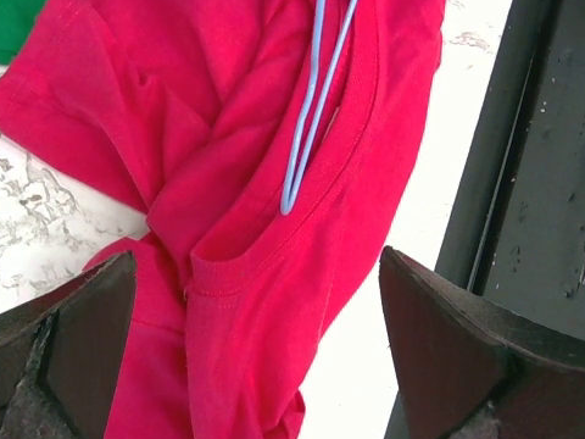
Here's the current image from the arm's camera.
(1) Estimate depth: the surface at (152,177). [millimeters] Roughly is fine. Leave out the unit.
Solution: 284
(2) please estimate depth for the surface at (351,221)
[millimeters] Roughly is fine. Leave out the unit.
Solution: 291
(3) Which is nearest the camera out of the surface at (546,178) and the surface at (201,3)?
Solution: surface at (201,3)
